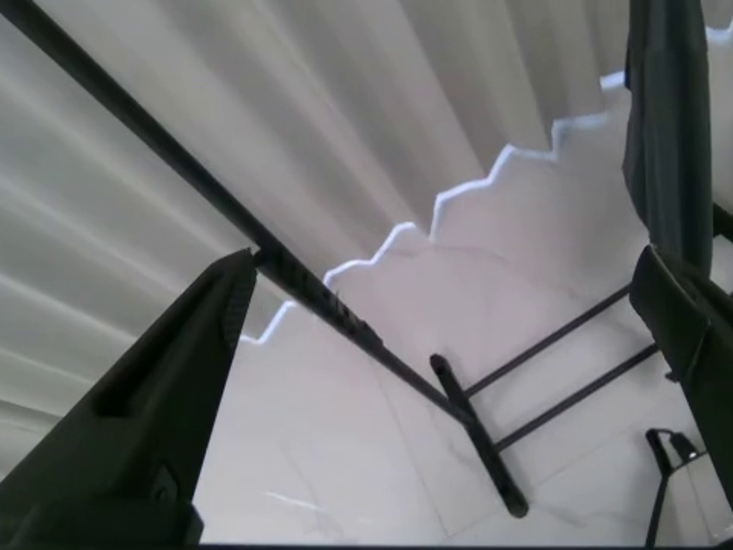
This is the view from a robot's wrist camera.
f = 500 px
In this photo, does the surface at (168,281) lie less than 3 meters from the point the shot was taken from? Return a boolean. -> True
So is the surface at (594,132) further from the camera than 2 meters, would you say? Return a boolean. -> False
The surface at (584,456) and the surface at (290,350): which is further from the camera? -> I'd go with the surface at (290,350).
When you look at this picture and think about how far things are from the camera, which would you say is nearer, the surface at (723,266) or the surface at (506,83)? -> I'd say the surface at (723,266).
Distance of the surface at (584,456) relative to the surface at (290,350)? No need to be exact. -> About 0.8 meters, straight-line.
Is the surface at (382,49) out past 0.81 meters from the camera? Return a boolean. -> True
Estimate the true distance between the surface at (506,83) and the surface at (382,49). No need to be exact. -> It comes to 0.3 meters.
